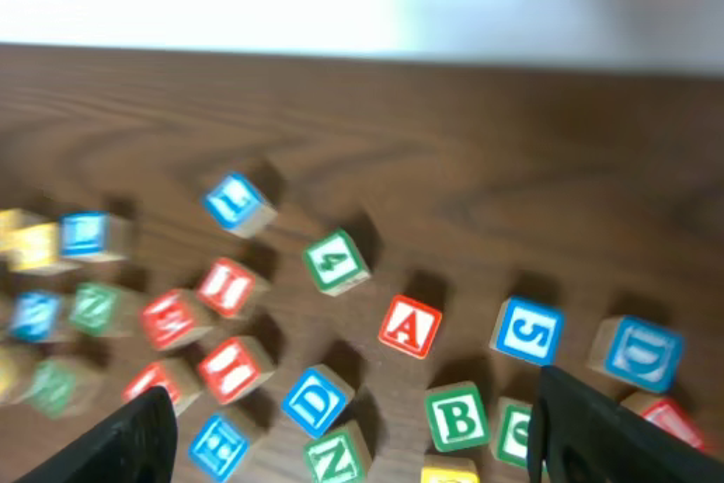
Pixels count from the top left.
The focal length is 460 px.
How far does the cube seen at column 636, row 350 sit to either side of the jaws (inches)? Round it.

Right 6in.

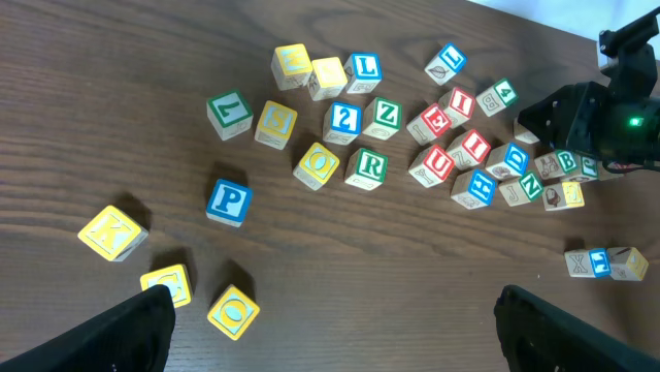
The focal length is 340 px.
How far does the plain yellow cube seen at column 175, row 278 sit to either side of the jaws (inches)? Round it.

Left 5in.

